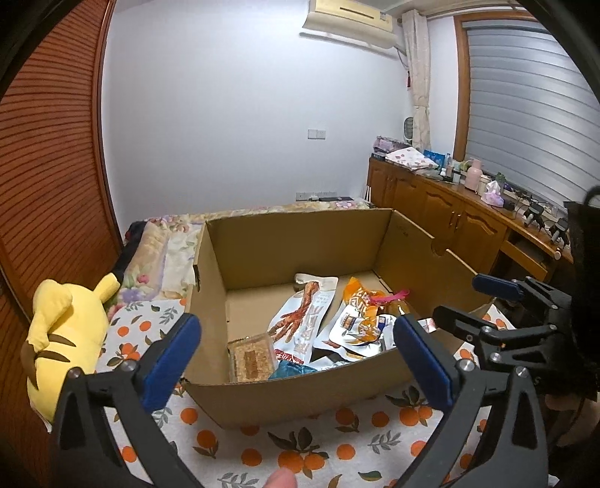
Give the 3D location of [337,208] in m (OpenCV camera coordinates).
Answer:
(0.248, -0.257, 1.424)

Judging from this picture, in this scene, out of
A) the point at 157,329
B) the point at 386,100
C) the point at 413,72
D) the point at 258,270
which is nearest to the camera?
the point at 157,329

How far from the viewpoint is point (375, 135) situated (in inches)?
80.36

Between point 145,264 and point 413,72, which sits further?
point 413,72

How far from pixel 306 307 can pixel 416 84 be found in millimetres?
2228

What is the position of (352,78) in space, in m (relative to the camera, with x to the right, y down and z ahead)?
(0.508, -1.593, 1.678)

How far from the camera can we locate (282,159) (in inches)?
76.81

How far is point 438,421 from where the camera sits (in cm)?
17.2

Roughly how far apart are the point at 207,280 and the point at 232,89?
74.15 inches

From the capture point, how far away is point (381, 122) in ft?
6.49

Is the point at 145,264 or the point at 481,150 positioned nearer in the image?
the point at 145,264

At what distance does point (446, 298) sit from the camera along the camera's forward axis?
258 millimetres

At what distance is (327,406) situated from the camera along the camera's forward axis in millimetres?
185

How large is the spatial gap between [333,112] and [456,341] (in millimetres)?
2122

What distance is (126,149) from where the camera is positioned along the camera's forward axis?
143.9 cm

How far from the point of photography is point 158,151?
1567 mm

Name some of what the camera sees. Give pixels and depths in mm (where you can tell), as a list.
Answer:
- white chicken-foot pack [303, 322]: 288 mm
- louvred wardrobe [49, 149]
- orange pack [362, 311]
- orange-print bedspread [337, 442]: 168 mm
- open cardboard box [300, 398]: 147 mm
- cluttered wooden cabinet [450, 210]: 1308 mm

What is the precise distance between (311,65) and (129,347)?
7.215 ft
